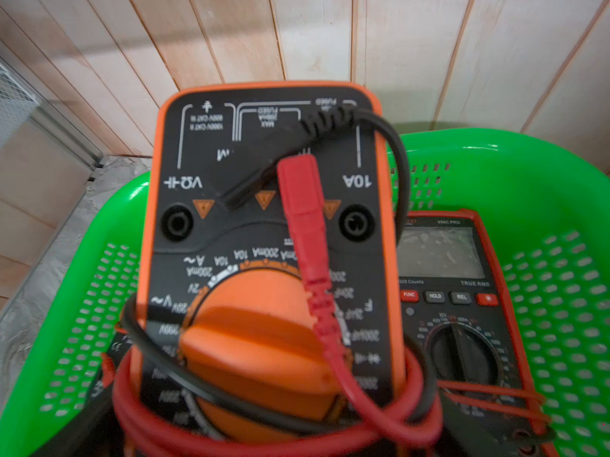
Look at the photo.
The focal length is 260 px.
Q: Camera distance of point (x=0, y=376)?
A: 27.2 cm
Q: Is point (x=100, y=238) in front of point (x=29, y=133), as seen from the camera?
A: yep
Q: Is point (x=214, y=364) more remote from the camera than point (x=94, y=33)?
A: nope
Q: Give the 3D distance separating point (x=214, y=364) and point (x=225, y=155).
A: 5.6 cm
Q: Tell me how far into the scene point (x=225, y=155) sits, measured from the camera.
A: 7.8 cm
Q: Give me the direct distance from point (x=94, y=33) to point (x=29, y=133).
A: 21.7 cm
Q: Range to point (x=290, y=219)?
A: 7.1 cm
